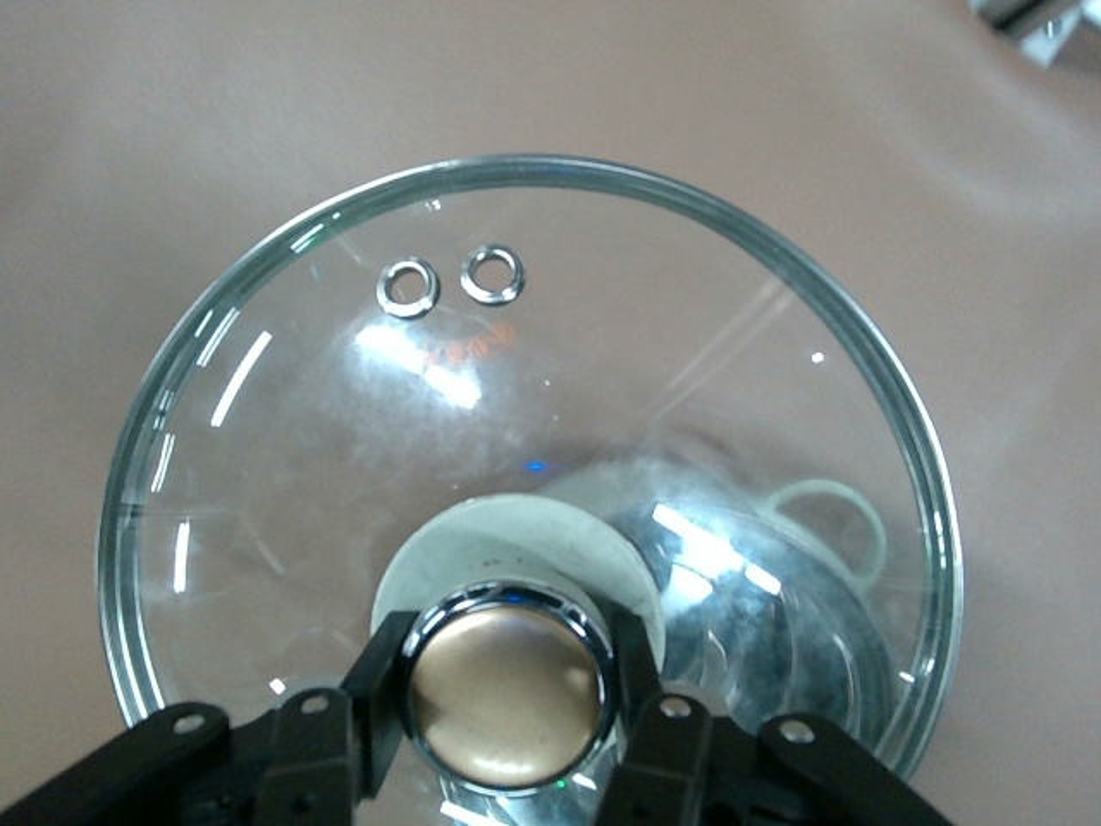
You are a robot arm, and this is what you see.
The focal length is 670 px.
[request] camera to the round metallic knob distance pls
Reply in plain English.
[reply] 0.125 metres.
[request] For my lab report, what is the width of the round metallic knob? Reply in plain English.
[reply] Maybe 0.037 metres.
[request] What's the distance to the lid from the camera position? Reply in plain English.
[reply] Maybe 0.197 metres.
